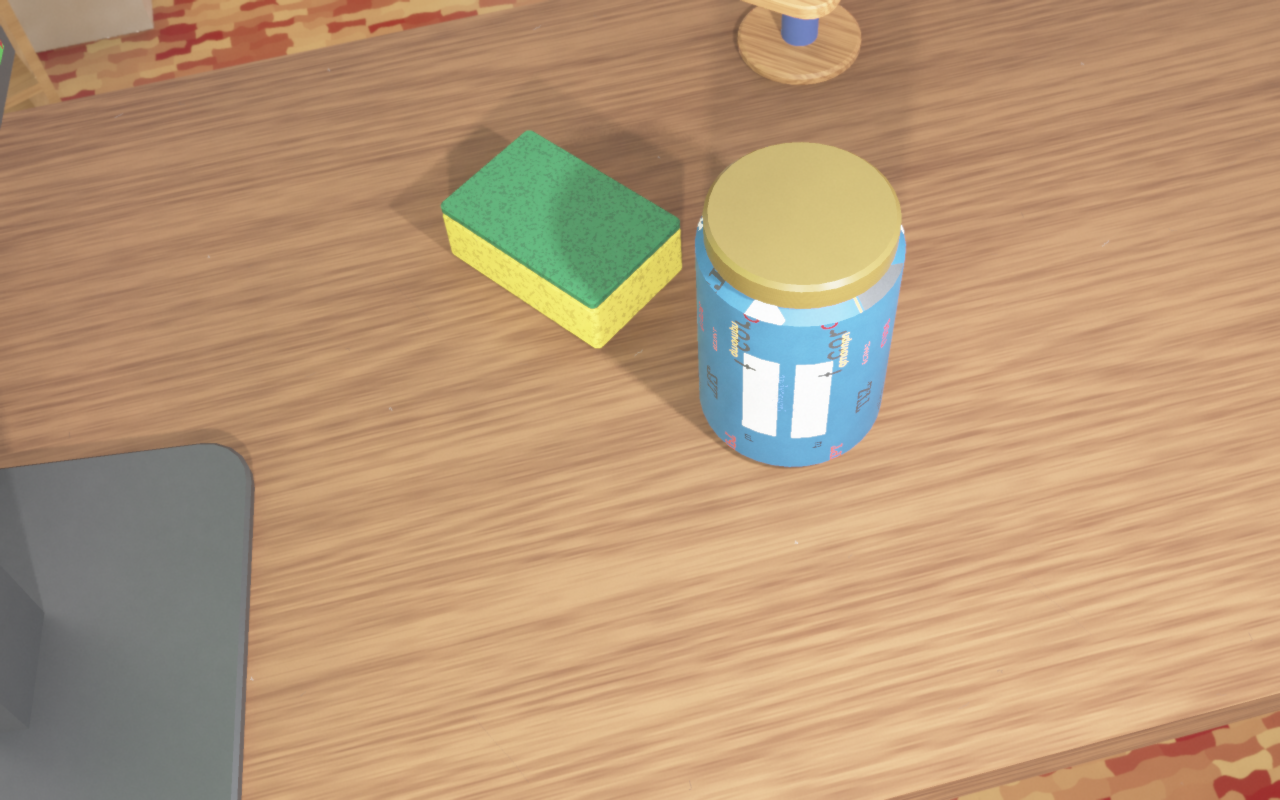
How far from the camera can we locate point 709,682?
61.1 centimetres

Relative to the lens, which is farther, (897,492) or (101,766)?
(897,492)

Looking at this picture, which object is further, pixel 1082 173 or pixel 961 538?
pixel 1082 173

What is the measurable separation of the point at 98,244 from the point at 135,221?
0.02 metres

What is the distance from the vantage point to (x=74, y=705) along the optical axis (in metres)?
0.61

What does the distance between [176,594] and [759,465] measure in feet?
0.90

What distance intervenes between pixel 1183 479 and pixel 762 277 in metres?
0.24

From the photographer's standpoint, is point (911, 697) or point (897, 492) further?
point (897, 492)

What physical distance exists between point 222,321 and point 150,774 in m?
0.25

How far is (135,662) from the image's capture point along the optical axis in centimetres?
61.8

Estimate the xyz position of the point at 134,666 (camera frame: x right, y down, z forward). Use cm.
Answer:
(-22.1, 11.7, 61.7)

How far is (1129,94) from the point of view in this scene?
2.601 feet

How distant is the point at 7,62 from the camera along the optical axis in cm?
64.6

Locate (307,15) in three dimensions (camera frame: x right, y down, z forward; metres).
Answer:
(-0.519, -0.600, 2.202)

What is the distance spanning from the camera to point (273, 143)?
2.643ft

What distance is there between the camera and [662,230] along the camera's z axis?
0.70m

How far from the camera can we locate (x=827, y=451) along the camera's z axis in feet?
2.15
